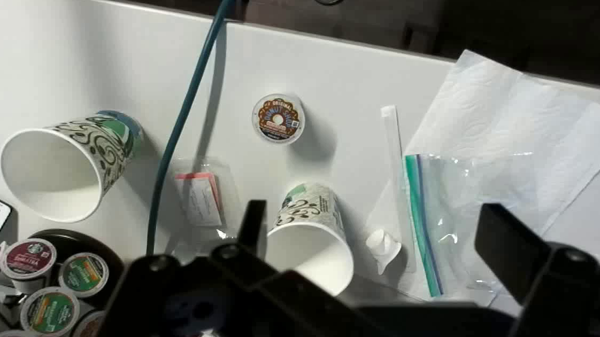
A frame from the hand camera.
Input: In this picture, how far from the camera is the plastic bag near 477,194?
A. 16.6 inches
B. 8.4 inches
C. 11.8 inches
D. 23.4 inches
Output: A
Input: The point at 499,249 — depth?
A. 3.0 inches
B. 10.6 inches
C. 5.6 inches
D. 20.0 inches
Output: C
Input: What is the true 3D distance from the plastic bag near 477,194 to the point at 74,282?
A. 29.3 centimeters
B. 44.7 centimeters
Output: B
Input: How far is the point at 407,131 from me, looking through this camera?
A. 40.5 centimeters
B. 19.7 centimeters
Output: A
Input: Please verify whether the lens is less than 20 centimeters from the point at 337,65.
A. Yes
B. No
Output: B
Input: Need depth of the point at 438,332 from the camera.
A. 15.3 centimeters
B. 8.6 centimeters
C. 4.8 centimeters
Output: B
